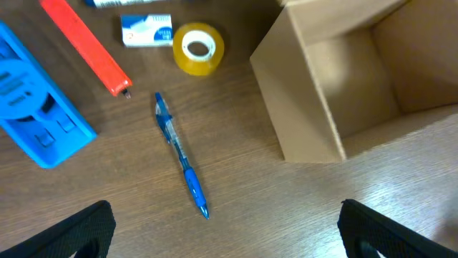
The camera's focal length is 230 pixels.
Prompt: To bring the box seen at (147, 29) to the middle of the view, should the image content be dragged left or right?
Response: right

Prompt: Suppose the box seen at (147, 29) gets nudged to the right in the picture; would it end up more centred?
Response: yes

